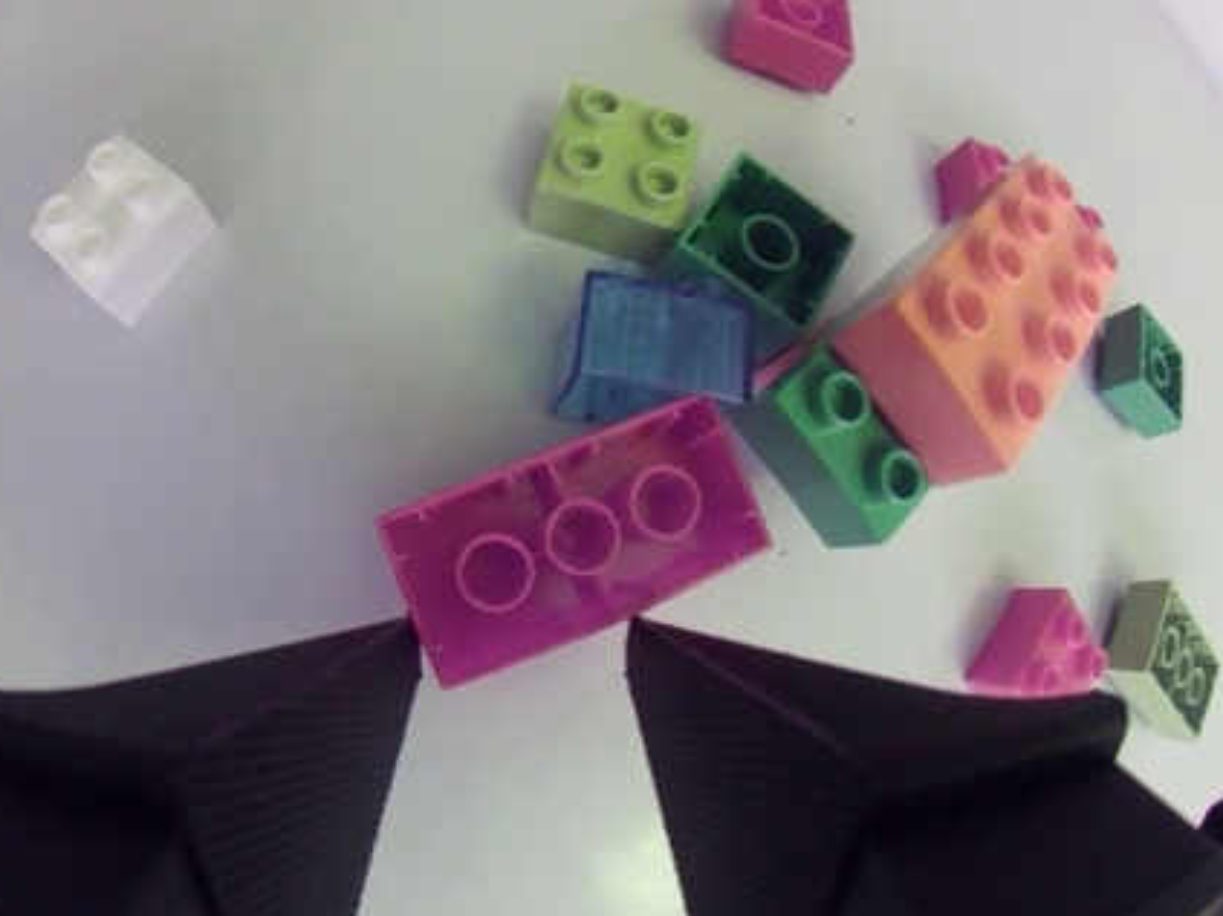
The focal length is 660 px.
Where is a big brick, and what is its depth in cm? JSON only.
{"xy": [978, 319], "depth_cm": 7.8}
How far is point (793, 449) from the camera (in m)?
0.103
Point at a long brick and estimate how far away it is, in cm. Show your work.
Location: (573, 538)
Endpoints: (405, 607), (742, 474)
Apparent span = sqrt((742 - 405)^2 + (607 - 474)^2) = 362 px
Physical span: about 6.0 cm
Distance = focal length * physical span / apparent span = 660 * 6.0 / 362 = 10.9 cm
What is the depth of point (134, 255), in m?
0.115
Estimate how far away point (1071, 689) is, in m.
0.120
